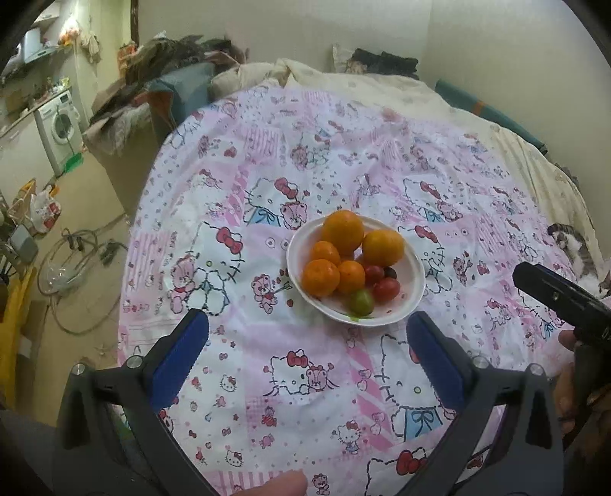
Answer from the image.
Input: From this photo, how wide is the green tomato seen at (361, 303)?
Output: 3.3 cm
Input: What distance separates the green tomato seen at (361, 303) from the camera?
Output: 27.1 cm
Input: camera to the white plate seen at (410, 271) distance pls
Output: 32.6 cm
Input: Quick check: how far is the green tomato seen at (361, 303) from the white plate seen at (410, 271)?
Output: 10.9 cm
